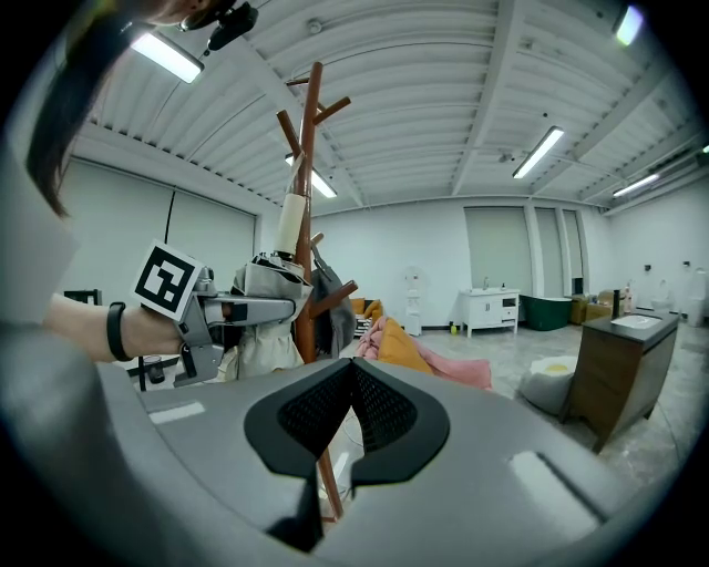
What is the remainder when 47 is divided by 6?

The remainder is 5

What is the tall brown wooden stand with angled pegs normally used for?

It is normally used for hanging up coats, bags and hats.

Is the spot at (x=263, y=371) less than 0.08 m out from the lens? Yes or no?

No

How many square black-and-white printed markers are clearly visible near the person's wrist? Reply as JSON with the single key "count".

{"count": 1}

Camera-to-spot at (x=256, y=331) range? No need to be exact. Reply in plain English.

The depth is 0.2 m.

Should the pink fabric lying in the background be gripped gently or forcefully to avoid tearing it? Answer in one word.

Gently

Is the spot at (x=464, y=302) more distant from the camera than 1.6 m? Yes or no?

Yes

